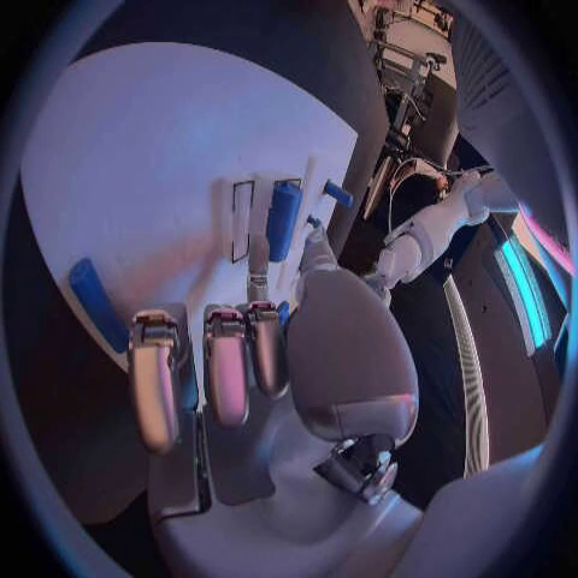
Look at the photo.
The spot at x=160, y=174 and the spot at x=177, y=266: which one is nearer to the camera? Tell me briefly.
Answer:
Should be the spot at x=160, y=174.
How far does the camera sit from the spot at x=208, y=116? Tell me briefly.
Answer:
3 inches, roughly.
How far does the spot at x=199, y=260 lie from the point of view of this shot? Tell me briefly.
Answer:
Looks like 5 inches.
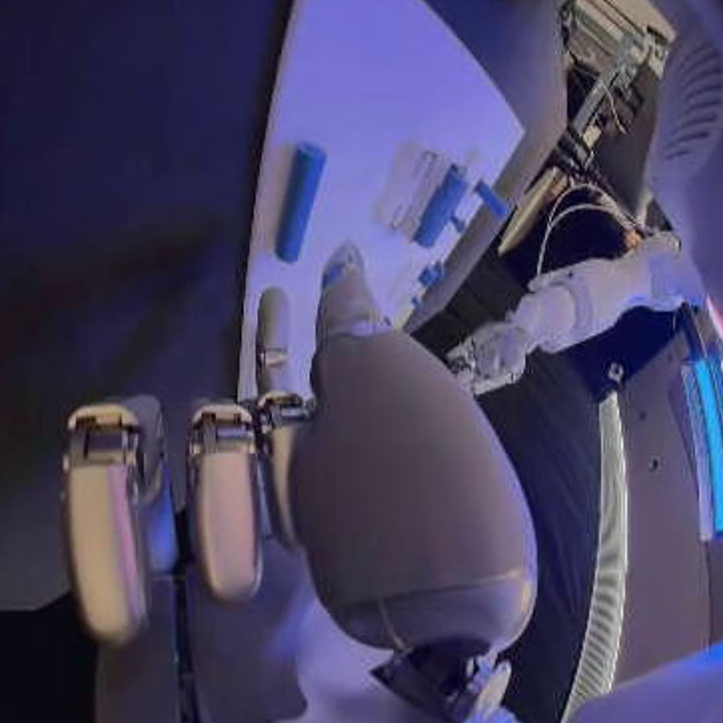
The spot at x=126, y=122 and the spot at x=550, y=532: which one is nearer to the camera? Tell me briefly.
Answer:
Should be the spot at x=126, y=122.
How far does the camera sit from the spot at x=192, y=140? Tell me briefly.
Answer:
3 inches, roughly.
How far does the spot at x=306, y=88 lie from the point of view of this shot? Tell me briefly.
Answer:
Looks like 4 inches.
